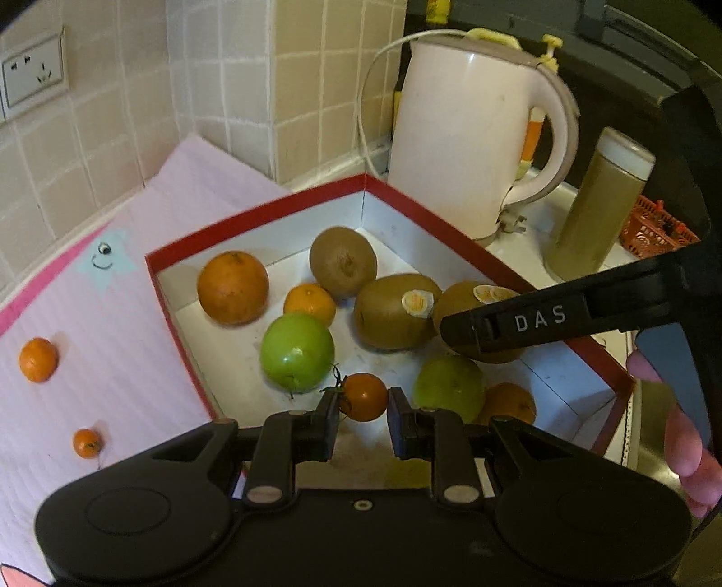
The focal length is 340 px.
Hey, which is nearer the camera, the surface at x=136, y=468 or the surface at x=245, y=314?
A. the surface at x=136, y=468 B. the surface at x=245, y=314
A.

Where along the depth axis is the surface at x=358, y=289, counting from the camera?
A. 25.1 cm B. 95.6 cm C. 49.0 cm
A.

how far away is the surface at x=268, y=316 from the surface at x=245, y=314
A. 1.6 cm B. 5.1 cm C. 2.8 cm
C.

